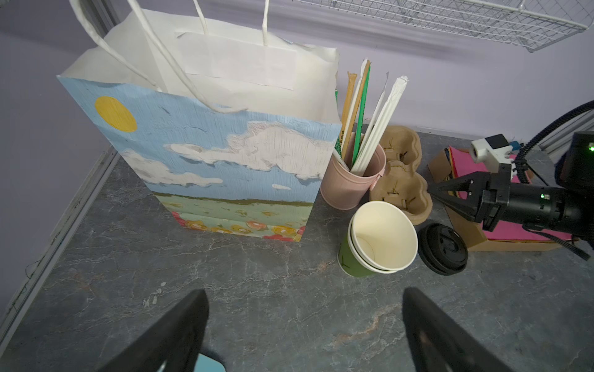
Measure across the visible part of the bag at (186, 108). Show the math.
Actual span ≈ 20.7 cm
Edges: (71, 94), (340, 128)
Span in pixels = √((340 − 71)² + (128 − 94)²) = 271 px
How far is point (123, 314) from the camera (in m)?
0.299
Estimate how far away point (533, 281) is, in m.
0.409
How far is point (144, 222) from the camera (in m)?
0.367
